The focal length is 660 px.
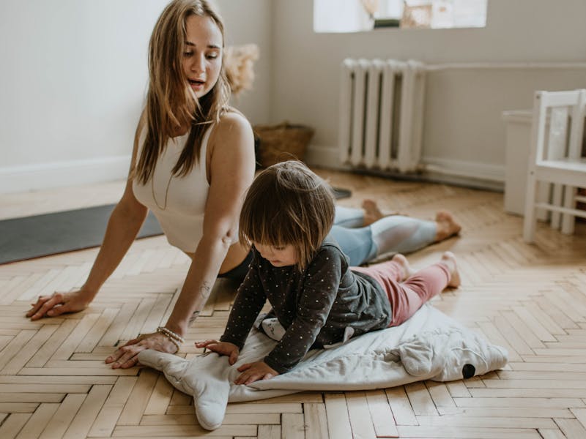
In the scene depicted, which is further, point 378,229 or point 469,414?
point 378,229

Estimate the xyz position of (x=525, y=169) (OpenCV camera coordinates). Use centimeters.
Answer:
(112, -24, 321)

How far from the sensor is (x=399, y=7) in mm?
4408

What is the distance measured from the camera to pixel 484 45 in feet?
12.2

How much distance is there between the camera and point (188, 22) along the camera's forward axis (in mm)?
1629

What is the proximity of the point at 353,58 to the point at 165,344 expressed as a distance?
3124 mm

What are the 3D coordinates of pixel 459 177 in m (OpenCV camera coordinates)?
(1.02, -0.26, 4.06)

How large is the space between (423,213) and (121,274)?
165 cm

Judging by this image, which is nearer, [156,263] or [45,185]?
[156,263]

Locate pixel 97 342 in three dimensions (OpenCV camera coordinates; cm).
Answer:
(-53, 33, 176)

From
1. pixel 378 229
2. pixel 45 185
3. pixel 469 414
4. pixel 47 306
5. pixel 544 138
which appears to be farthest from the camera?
pixel 45 185

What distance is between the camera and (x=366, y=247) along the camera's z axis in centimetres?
235

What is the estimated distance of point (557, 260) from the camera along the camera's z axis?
2.55 meters

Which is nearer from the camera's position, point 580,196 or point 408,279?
point 408,279

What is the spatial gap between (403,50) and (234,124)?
103 inches

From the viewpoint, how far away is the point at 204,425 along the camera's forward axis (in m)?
1.33

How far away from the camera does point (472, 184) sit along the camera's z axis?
157 inches

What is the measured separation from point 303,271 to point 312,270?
2cm

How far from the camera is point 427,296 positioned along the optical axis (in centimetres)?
197

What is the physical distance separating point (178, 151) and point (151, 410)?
703mm

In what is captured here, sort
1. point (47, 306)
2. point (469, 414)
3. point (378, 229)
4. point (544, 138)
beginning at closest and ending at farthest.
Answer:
point (469, 414) → point (47, 306) → point (378, 229) → point (544, 138)

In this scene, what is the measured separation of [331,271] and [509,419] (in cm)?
48

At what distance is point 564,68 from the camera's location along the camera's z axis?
339cm
